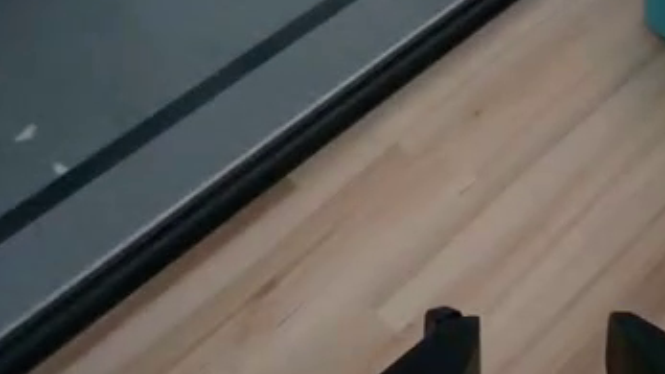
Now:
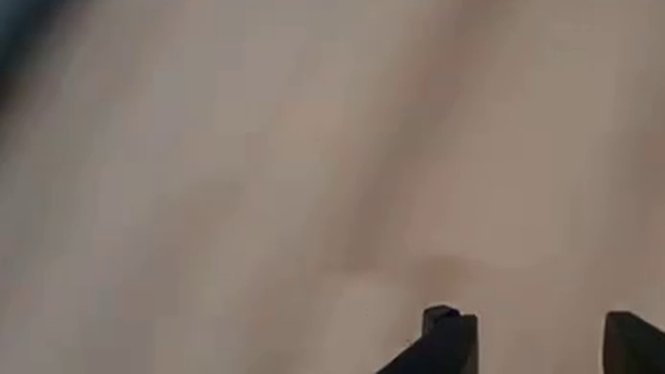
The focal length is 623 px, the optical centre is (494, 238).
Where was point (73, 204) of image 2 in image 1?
[263, 296]
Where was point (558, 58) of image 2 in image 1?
out of view
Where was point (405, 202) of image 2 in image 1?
out of view
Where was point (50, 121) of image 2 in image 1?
[271, 215]
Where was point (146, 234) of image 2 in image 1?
[314, 352]
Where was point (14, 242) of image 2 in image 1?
[202, 309]
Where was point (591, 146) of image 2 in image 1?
out of view
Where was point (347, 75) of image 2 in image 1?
[534, 281]
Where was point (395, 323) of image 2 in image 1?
out of view
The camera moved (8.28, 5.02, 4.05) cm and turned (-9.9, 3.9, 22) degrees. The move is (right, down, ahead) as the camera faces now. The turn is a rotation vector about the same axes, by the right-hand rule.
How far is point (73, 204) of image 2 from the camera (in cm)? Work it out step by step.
Same point in image 1: (263, 296)
Lens distortion: small
Without the rotation = (263, 296) rotated by (9.9, -3.9, -22) degrees = (237, 282)
Parallax in x = 237 − 73 = 164 px
Pixels from centre = 237 − 494 = -257 px
Depth = (focal length × move right − pixels from centre × move ahead) ÷ parallax = (623 × 8.28 − (-257) × 4.05) ÷ 164 = (5158.44 − (-1040.85)) ÷ 164 = 6199.29 ÷ 164 = 37.8 cm
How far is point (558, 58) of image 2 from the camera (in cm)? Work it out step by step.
Same point in image 1: out of view, so can't triangulate
Depth ≈ 36.3 cm
